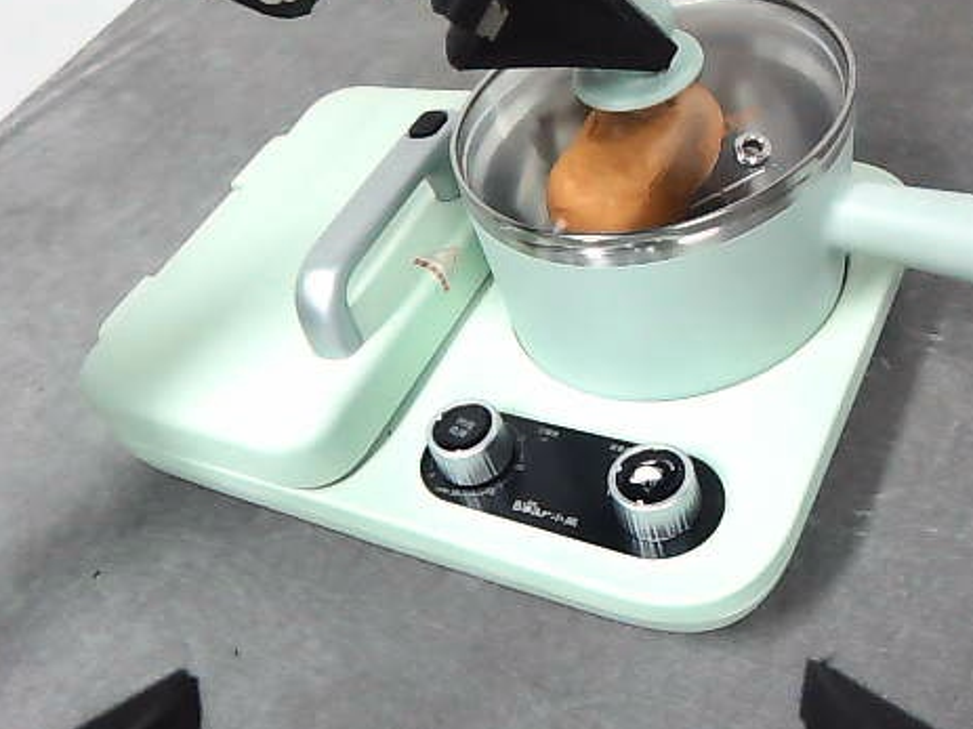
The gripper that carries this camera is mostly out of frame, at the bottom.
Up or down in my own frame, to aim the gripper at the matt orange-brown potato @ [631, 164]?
Go up.
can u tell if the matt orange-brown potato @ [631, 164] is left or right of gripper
Hmm, right.
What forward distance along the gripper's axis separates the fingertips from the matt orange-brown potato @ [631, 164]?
Approx. 28.7 centimetres.
